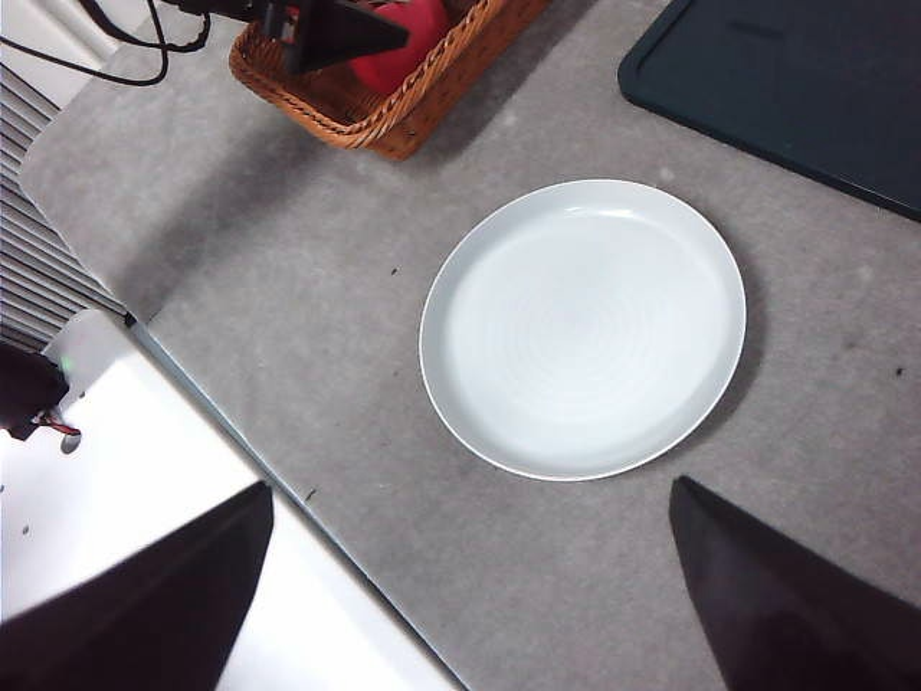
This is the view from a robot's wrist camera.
> From the tips of the fingers, how far is it to the plate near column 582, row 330 (cm)?
26.6
